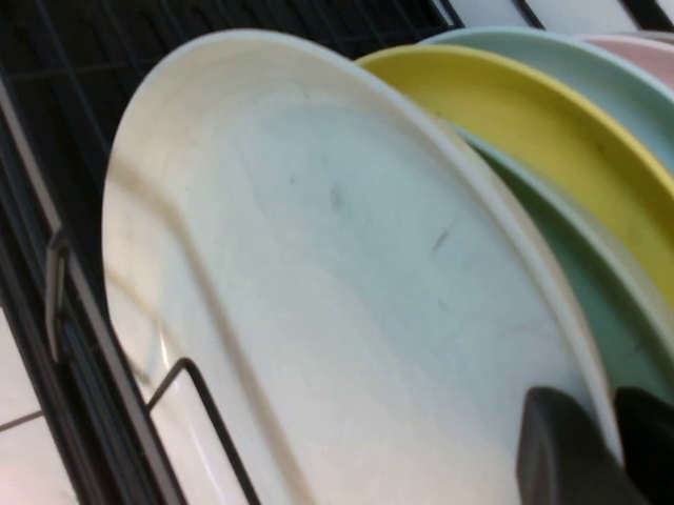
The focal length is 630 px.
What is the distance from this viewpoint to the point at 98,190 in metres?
0.263

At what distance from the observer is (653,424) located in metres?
0.099

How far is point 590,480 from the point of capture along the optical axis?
0.083 m

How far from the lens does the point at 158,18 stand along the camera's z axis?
1.026ft

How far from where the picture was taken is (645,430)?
10.0 centimetres

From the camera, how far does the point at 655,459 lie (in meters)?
0.097

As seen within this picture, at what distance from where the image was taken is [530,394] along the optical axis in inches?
4.46

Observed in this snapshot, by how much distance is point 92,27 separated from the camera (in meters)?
0.296

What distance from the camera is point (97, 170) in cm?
26.6
